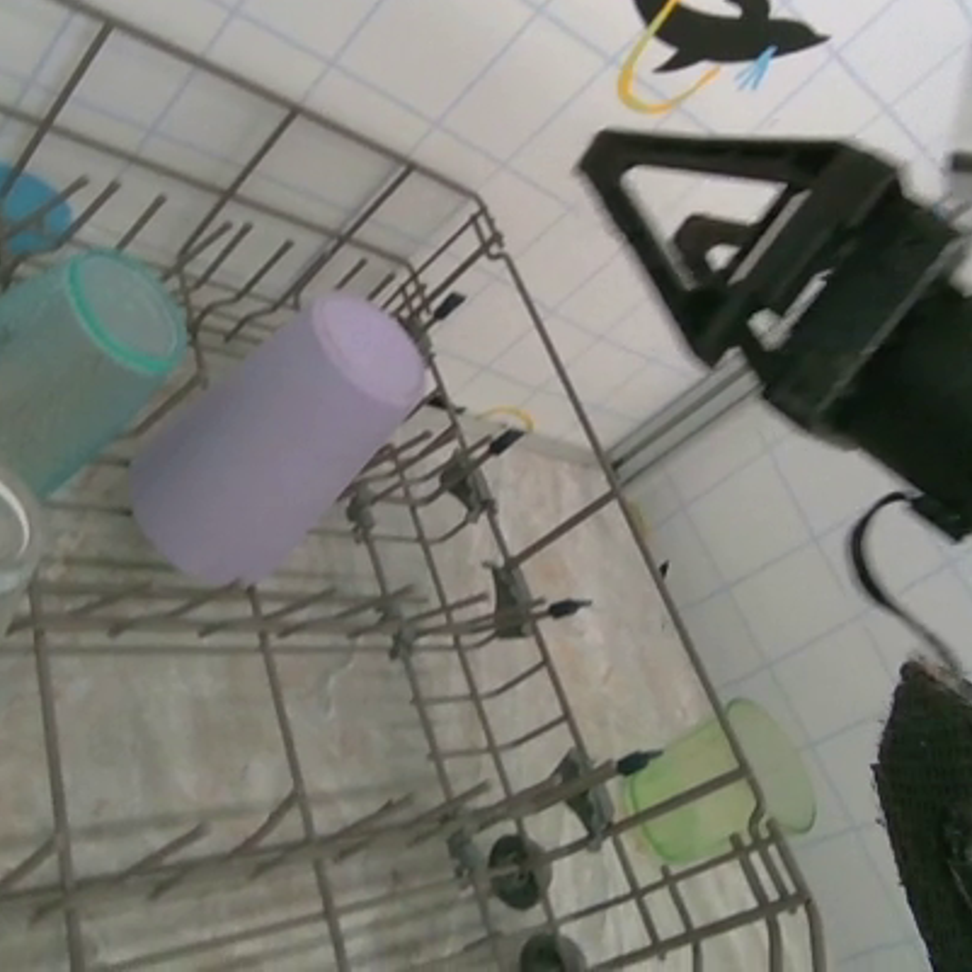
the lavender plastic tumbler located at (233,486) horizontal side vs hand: Left.
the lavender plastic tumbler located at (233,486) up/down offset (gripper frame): 145 millimeters down.
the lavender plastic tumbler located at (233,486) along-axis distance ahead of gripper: 268 millimeters.
